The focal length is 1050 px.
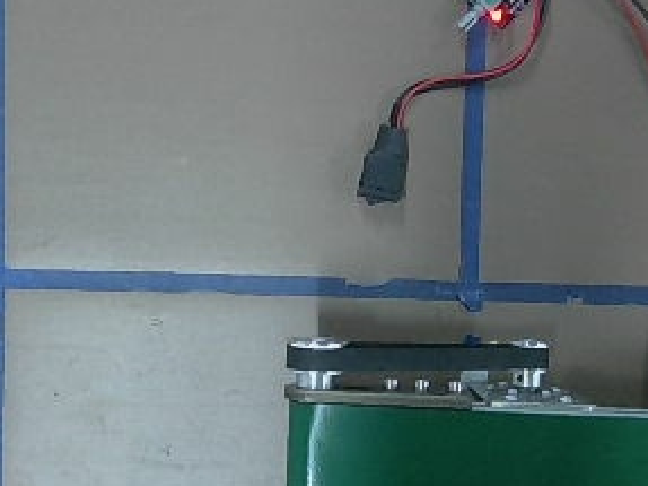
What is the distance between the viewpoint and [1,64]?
1.722 feet

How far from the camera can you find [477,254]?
528 millimetres

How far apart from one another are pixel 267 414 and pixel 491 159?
0.171 meters

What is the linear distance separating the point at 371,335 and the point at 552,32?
0.175m

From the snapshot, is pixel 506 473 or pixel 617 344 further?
pixel 617 344

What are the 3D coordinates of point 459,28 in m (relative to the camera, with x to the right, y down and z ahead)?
(0.067, -0.106, 0.524)

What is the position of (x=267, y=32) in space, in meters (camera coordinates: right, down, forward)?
(-0.028, -0.104, 0.525)

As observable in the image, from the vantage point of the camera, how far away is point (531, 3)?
1.717 feet

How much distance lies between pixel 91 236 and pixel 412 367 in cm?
17.8

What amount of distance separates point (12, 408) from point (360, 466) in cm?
18.9

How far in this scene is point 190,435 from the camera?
1.732 ft

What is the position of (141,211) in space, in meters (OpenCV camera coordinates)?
(-0.092, -0.016, 0.527)

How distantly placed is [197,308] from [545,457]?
18.6 cm

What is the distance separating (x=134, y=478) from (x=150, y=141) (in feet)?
0.560

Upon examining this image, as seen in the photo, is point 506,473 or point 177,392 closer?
point 506,473

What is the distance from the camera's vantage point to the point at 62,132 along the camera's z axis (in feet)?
1.725

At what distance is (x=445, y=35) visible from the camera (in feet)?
1.726

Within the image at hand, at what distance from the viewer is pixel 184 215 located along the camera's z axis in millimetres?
527

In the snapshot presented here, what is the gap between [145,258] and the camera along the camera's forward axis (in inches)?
20.75

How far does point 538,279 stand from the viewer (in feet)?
1.733
